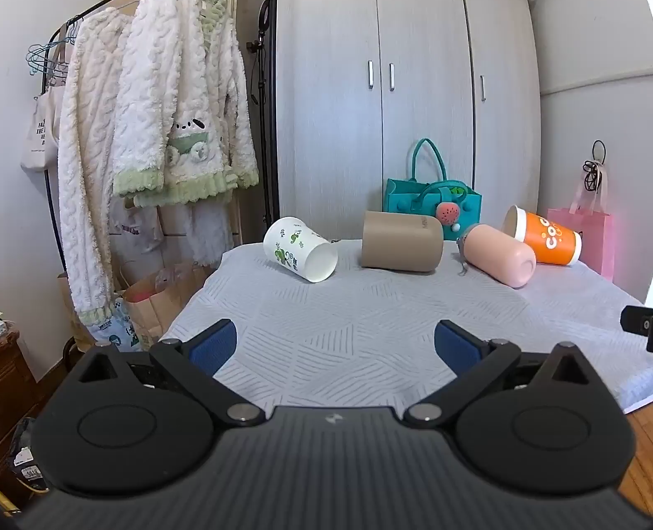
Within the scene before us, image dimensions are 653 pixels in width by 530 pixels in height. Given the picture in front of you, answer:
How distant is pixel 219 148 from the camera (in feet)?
2.23

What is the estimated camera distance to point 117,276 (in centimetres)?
120.6

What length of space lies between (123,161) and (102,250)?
336mm

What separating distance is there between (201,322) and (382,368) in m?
0.18

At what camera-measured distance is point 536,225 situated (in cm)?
39.0

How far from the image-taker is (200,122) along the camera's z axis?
2.030 ft

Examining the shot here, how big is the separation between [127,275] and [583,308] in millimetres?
1546

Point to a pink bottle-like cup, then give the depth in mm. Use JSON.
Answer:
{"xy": [498, 255], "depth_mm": 344}

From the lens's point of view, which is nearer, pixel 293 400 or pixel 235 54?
pixel 293 400

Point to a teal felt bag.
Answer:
(430, 197)

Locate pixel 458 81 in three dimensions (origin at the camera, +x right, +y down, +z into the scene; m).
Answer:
(0.461, -0.636, 0.868)

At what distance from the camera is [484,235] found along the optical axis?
37.6 centimetres

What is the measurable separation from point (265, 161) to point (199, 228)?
38.4cm

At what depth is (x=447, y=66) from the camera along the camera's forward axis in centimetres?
84.7

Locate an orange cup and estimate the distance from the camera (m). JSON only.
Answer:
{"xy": [544, 238], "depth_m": 0.386}

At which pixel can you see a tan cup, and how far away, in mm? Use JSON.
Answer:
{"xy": [400, 246], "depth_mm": 373}

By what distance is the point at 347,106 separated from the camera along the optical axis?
35.28 inches

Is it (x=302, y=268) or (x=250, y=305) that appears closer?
(x=250, y=305)

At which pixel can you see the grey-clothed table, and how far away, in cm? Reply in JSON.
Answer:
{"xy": [349, 326], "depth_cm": 28.2}

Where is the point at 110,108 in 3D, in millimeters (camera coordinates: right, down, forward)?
(-585, -407, 594)

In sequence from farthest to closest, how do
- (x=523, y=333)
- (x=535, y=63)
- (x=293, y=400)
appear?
(x=535, y=63) > (x=523, y=333) > (x=293, y=400)

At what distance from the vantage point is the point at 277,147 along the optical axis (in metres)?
0.93
